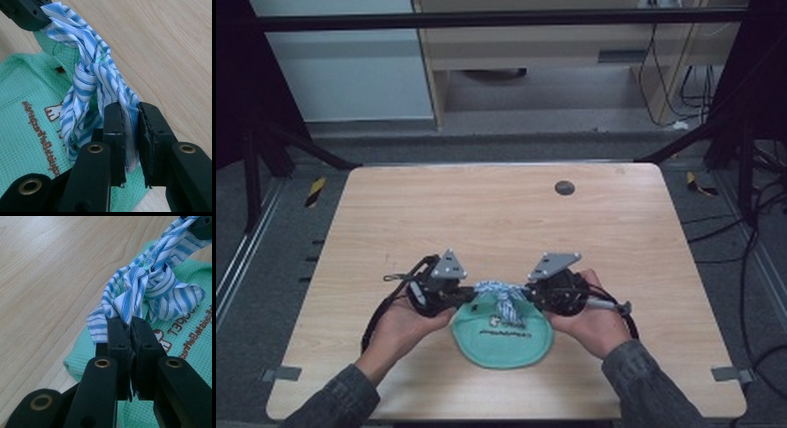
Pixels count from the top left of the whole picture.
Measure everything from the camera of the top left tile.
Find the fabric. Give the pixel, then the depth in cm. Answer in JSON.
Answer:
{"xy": [96, 88], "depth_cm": 10.6}

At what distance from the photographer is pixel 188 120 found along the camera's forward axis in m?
0.191

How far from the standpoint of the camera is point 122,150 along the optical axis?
0.245 feet

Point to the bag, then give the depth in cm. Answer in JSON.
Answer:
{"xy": [4, 133], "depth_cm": 17.4}

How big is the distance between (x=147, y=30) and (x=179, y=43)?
4.5 centimetres

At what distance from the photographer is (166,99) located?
20.1 cm

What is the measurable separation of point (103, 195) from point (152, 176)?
3.1 centimetres

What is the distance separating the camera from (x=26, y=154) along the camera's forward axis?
167 millimetres

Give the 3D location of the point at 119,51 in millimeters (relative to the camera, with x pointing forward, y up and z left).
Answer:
(227, 64, -16)

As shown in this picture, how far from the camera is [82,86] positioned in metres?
0.104

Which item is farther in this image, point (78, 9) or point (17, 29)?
point (78, 9)

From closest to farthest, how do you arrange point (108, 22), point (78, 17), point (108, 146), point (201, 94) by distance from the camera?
point (108, 146), point (78, 17), point (201, 94), point (108, 22)

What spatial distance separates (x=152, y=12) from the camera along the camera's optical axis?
0.261m

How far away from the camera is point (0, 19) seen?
0.238m

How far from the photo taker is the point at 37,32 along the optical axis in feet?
0.418

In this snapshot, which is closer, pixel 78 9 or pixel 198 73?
pixel 198 73

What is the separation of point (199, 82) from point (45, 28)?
172mm

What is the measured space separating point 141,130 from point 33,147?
0.385 ft

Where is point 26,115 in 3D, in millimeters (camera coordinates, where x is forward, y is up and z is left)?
(182, -9, 74)
